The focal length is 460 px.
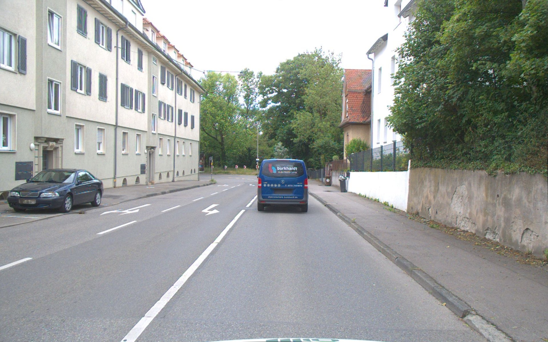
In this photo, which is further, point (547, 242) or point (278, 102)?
point (278, 102)

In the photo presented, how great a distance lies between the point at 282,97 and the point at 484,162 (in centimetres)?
5389

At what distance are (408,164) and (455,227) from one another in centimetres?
554

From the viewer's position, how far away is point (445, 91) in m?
11.7

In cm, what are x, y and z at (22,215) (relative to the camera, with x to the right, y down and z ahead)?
(-817, 144, 1470)

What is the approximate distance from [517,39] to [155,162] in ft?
110

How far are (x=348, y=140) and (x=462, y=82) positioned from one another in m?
29.5

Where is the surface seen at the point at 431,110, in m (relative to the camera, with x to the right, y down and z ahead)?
(4.00, -1.44, 12.07)

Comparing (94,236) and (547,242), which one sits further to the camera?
(94,236)

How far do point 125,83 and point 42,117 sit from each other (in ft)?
36.9

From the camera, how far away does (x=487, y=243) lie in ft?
30.9

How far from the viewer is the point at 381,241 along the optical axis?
32.4 ft

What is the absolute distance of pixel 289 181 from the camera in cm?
1579

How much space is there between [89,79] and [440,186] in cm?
1929

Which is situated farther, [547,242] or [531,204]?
[531,204]

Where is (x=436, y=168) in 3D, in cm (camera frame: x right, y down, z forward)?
(466, 0, 1358)

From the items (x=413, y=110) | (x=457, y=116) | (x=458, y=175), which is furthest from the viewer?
(x=413, y=110)

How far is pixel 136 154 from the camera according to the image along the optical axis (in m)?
33.1

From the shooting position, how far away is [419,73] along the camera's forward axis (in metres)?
12.7

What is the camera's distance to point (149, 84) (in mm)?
35696

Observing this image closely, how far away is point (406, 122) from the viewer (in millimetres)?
13678

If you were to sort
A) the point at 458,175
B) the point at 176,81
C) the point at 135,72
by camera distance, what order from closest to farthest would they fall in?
the point at 458,175
the point at 135,72
the point at 176,81

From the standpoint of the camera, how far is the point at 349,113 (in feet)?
126
